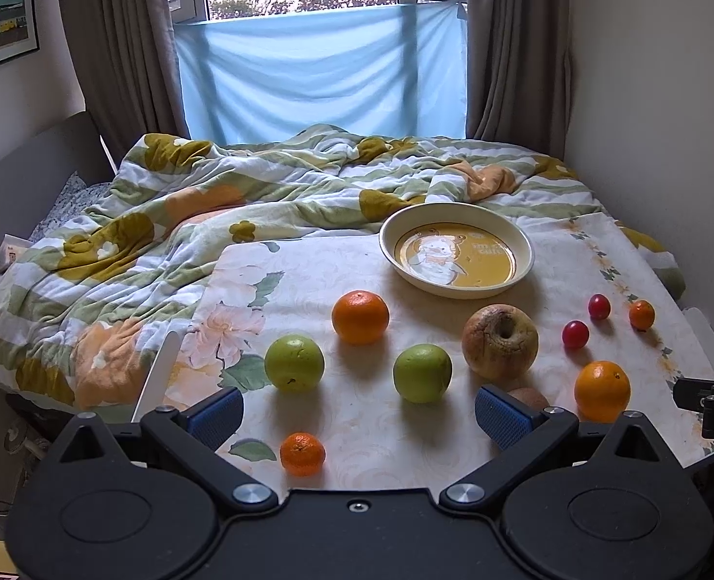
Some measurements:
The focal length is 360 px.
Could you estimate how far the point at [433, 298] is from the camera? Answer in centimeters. It's roughly 40.5 centimeters from the lens.
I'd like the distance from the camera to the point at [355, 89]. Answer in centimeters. Maybe 142.5 centimeters.
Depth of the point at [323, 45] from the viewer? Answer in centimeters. Looks like 128.8 centimeters.
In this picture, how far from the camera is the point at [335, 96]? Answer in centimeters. I'd estimate 144.0 centimeters.
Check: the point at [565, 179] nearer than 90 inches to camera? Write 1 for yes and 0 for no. 1
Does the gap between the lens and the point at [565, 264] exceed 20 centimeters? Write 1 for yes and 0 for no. 1
